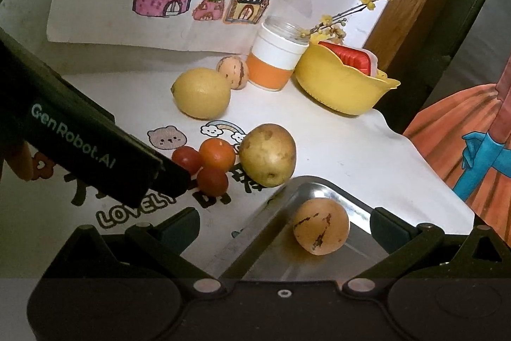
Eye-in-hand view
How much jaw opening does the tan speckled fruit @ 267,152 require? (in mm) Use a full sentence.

Measured across, the tan speckled fruit @ 267,152 comes to 50 millimeters.

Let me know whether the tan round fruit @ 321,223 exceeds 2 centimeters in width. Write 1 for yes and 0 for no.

1

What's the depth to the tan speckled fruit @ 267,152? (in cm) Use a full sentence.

The tan speckled fruit @ 267,152 lies at roughly 21.3 centimeters from the camera.

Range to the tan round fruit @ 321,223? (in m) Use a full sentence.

The tan round fruit @ 321,223 appears at a camera distance of 0.186 meters.

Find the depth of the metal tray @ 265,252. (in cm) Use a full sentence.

The metal tray @ 265,252 appears at a camera distance of 18.2 centimeters.

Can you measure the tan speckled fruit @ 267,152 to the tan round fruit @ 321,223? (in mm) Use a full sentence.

From the tan speckled fruit @ 267,152 to the tan round fruit @ 321,223 it is 72 millimeters.

